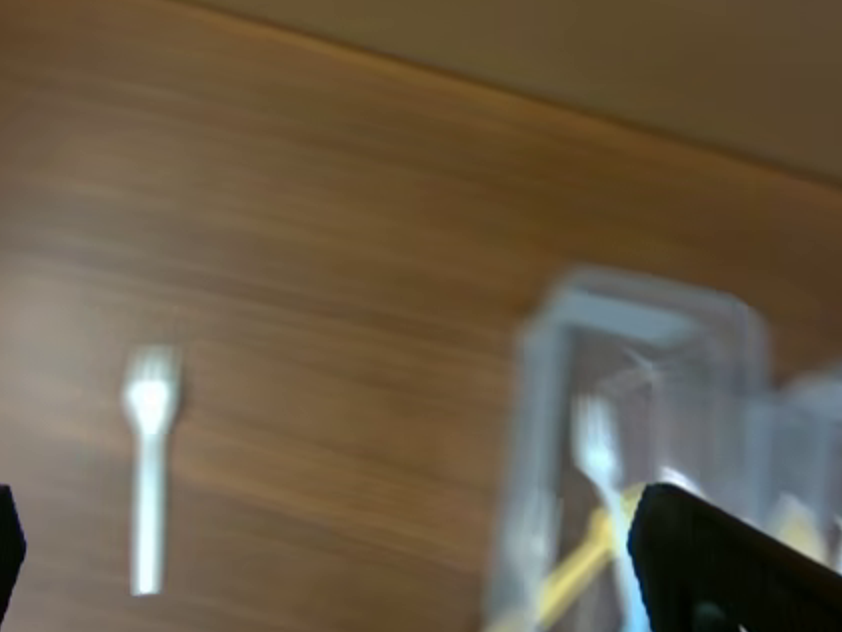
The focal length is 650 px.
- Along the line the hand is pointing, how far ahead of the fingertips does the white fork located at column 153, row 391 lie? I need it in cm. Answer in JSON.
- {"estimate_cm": 30.7}
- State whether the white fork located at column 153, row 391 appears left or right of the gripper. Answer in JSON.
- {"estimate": "left"}
